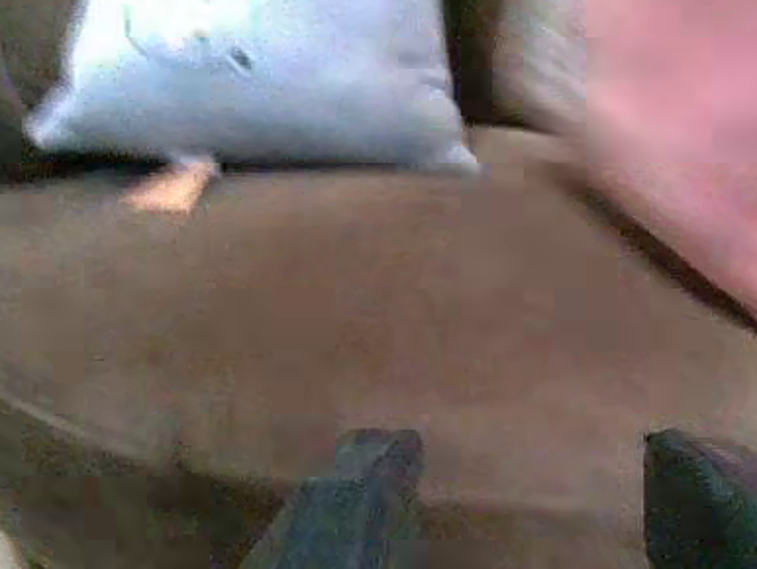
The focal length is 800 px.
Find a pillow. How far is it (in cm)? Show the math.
Position in the image: (257, 38)
Opposite edges: (71, 40), (442, 40)
Span in the image = 442 − 71 = 371 px
True span ≈ 23.8 cm
Distance = focal length × true span / span in the image = 800 × 23.8 / 371 = 51.3 cm
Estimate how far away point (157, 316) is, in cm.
41.0
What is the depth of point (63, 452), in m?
0.411
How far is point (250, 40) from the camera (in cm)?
48.9
